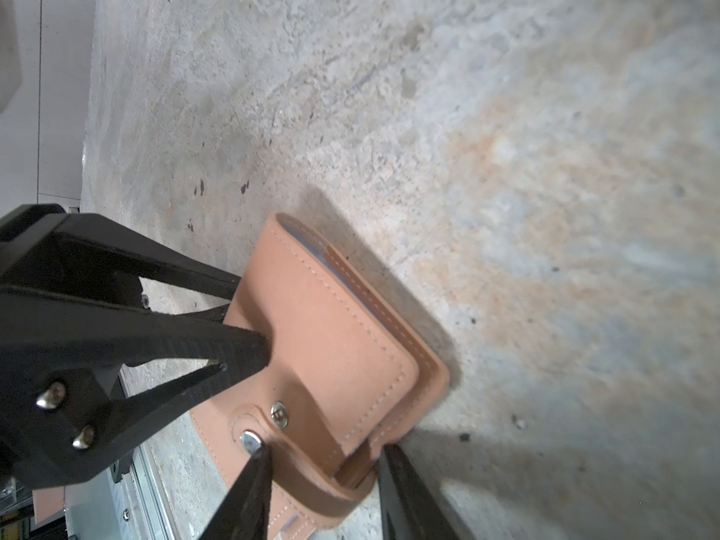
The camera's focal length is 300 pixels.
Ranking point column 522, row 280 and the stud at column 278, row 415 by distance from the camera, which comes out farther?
The stud at column 278, row 415.
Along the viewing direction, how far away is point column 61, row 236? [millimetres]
106 mm.
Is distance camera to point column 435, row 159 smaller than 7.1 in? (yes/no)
Yes.
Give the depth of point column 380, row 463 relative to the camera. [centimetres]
8.7 cm.
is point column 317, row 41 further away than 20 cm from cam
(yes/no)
No.
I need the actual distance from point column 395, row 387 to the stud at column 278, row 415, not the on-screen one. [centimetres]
4.5 cm.
